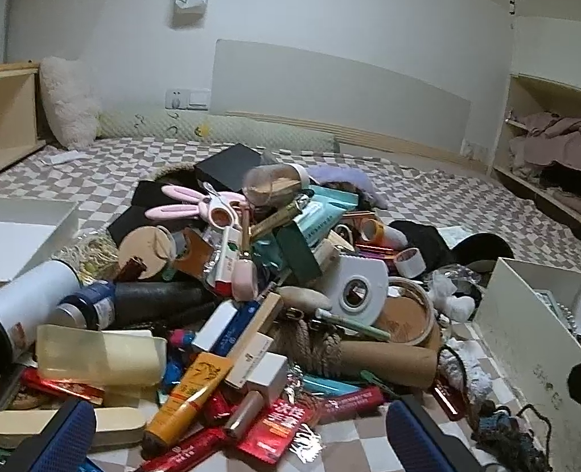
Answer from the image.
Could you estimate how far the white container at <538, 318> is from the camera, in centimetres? 33.3
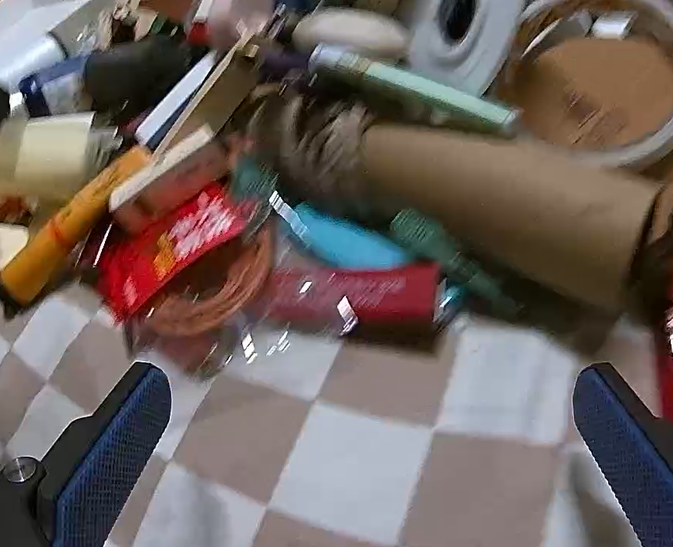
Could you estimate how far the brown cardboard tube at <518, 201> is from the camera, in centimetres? 13.0
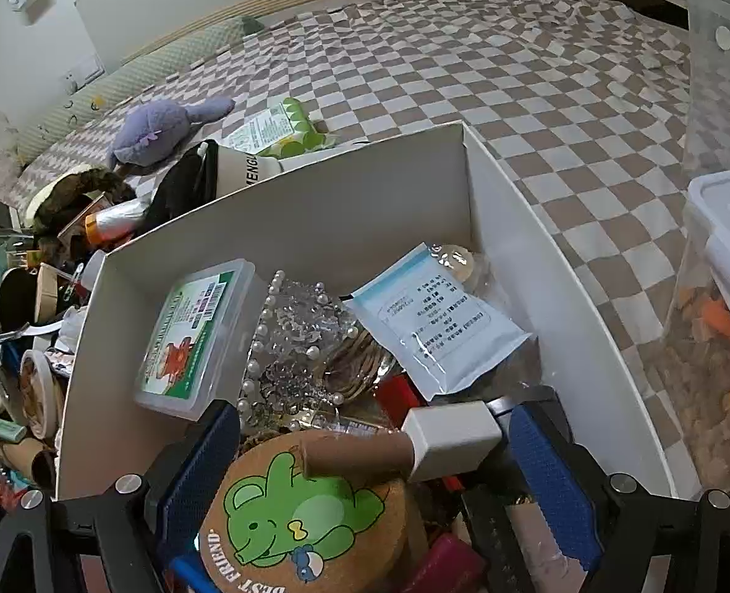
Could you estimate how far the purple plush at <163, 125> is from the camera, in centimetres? 47.8
